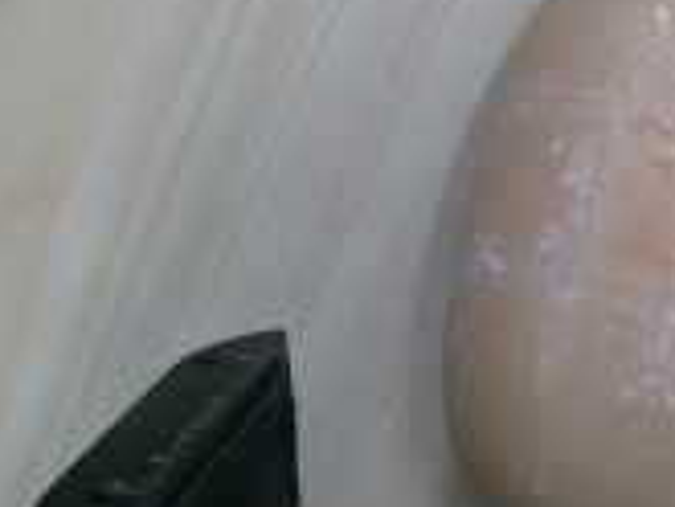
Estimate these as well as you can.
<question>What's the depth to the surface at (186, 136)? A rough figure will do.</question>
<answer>0.16 m</answer>
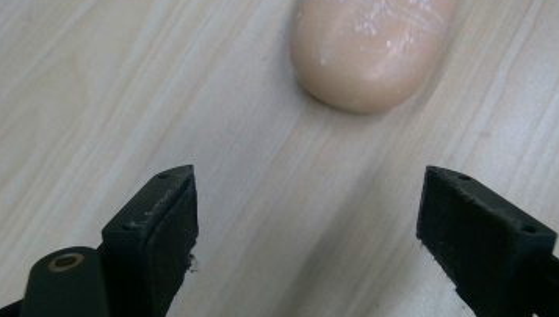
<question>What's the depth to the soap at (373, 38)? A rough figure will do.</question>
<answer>0.12 m</answer>
